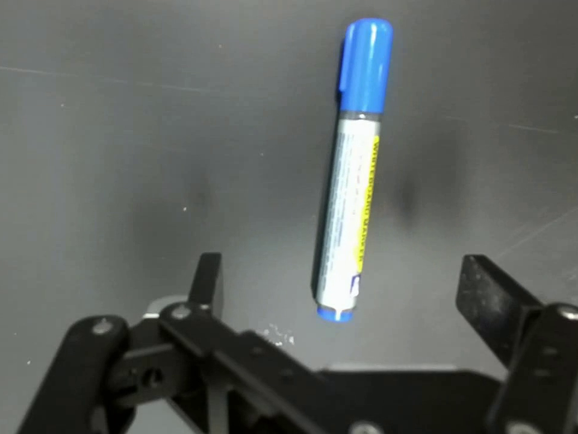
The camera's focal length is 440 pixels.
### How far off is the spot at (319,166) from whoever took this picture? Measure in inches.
8.0 in

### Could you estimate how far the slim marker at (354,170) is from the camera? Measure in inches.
7.6 in

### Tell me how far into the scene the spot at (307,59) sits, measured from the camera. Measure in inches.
7.6 in

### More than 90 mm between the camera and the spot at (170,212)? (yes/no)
yes

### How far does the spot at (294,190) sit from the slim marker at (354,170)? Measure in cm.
3.0 cm

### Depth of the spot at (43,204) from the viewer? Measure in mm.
196 mm

